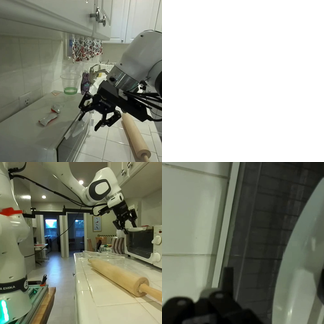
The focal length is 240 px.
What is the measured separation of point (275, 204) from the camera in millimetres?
316

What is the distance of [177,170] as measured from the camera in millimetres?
294

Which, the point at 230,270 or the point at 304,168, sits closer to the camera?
the point at 230,270

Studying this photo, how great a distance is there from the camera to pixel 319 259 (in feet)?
0.519

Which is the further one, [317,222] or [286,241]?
[286,241]

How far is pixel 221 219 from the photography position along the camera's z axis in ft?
1.134

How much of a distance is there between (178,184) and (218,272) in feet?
0.417

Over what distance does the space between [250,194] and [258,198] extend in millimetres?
11

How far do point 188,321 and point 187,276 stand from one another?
0.240 metres

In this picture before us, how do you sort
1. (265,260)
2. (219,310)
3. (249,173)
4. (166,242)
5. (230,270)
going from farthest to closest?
(265,260), (166,242), (249,173), (230,270), (219,310)

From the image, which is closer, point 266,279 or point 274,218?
point 274,218

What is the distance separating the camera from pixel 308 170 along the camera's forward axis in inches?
12.95

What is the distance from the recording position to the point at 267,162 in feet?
0.932

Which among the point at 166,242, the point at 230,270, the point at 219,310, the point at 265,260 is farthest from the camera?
the point at 265,260

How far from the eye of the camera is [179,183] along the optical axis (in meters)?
0.299

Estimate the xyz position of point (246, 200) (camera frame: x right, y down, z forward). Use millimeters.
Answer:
(5, -52, 293)

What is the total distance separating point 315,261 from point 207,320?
8.2 cm

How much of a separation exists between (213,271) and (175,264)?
0.061 m

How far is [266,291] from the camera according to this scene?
1.176 ft

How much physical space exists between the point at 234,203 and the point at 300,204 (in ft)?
0.334

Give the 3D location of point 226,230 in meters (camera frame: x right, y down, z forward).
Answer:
(-0.021, -0.016, 0.310)

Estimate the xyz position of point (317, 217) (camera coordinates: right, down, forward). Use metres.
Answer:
(0.047, -0.016, 0.152)

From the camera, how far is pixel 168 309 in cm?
10.4
